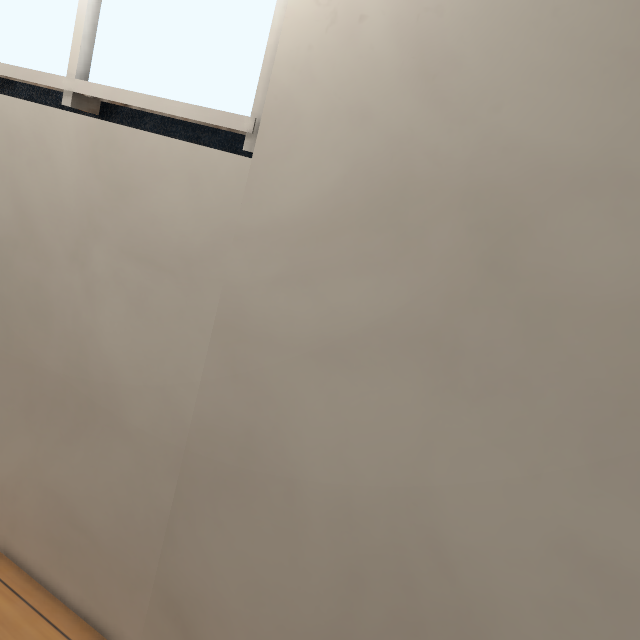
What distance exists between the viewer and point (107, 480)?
3.721ft

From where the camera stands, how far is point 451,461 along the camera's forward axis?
80.4 cm

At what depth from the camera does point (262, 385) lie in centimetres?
94.7

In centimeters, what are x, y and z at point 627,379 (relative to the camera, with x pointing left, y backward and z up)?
(-35.8, -69.5, -6.9)

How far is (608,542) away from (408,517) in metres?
0.25

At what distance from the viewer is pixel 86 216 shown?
1.12 meters

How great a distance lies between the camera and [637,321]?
2.253 ft

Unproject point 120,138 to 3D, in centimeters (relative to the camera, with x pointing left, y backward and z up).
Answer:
(35.6, -106.6, 32.4)

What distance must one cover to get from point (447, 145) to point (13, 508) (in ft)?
3.78

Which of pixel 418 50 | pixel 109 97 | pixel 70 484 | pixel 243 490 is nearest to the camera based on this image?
pixel 418 50

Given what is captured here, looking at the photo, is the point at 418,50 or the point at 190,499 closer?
the point at 418,50

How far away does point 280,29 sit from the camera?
0.91 m

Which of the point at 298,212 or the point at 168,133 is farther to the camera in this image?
the point at 168,133

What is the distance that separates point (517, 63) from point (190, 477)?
2.646 ft

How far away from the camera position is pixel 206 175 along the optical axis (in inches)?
38.46

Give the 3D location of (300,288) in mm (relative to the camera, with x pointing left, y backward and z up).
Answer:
(29, -903, 48)

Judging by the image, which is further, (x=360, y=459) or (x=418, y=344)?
(x=360, y=459)

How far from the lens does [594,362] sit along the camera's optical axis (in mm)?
711

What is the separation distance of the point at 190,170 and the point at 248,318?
26.9cm

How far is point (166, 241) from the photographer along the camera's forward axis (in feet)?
3.37

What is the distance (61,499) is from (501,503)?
0.88 metres

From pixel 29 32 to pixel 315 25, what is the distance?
720mm

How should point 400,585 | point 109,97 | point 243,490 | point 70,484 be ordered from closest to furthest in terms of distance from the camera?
point 400,585 → point 243,490 → point 109,97 → point 70,484
